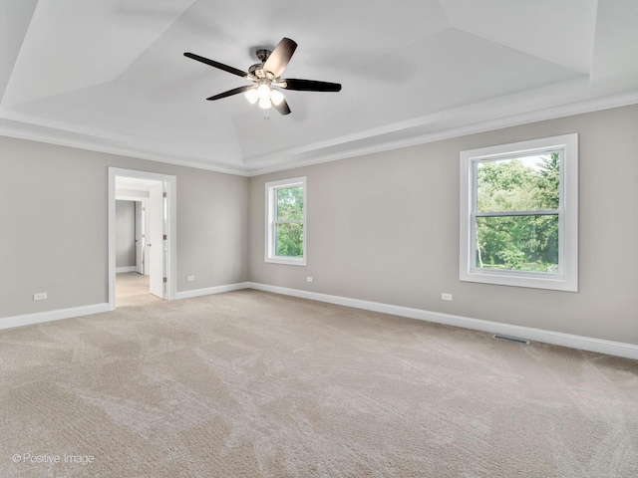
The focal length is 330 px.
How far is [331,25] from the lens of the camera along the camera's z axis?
3.02m

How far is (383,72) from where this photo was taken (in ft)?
12.0

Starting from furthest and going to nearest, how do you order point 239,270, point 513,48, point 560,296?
1. point 239,270
2. point 560,296
3. point 513,48

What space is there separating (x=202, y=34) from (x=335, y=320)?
370cm

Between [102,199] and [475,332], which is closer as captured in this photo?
[475,332]

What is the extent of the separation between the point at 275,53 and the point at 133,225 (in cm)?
958

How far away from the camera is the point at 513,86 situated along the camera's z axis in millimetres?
3365

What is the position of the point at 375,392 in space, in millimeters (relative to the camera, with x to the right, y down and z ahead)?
(437, 1194, 2545)

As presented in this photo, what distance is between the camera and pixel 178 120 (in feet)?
16.2

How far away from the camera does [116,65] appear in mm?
3631

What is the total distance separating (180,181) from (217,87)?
2.38m

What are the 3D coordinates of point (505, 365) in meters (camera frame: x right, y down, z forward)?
(1.74, 1.18, 3.05)

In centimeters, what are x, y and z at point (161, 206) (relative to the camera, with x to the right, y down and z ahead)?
(-285, -59, 596)

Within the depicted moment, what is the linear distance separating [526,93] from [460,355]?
277cm

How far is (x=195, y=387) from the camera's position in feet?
8.53

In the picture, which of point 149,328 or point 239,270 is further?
point 239,270

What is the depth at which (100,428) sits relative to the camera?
204 centimetres

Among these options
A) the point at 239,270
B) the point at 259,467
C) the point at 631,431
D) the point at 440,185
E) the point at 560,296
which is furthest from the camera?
the point at 239,270

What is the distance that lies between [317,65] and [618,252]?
12.0ft

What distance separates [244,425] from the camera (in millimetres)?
2092

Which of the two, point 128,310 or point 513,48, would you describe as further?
point 128,310

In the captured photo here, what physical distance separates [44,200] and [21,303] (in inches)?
54.5

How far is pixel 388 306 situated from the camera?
4.98m
